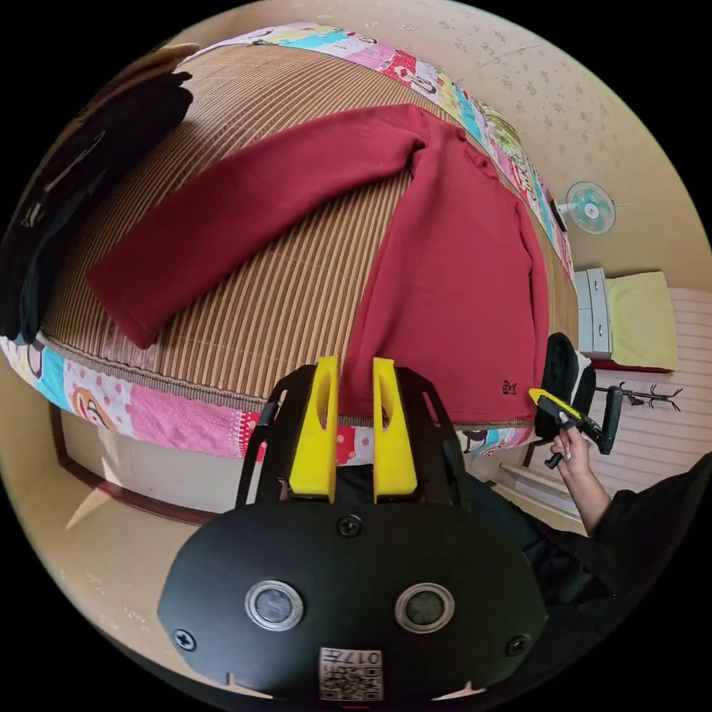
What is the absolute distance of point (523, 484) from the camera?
191.8 cm

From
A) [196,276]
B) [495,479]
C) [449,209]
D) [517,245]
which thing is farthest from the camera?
[495,479]

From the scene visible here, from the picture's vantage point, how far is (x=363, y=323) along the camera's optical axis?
240 mm

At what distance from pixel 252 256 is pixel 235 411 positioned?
0.550ft

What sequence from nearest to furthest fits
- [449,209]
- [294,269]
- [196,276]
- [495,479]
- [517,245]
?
1. [196,276]
2. [294,269]
3. [449,209]
4. [517,245]
5. [495,479]

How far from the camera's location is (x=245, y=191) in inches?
6.61

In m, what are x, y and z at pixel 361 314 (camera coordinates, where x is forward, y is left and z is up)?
(0.241, -0.002, 0.058)

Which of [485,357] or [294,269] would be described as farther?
[485,357]

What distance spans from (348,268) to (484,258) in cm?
31.2

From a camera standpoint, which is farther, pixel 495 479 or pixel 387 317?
pixel 495 479

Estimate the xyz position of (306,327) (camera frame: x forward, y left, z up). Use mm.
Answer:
(221, 58, 40)

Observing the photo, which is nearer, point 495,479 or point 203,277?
point 203,277

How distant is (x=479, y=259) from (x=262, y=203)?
0.38m

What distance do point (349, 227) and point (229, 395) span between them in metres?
0.25

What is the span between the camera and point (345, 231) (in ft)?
0.78

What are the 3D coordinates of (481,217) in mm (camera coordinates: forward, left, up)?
(365, -281, 338)

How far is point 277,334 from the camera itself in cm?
20.9

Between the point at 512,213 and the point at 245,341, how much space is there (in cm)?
80.5

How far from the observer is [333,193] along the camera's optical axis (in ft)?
0.71

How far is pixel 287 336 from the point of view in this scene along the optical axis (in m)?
0.21

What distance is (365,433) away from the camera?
0.25m

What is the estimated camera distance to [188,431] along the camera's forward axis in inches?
6.66

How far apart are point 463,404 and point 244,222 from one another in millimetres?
408
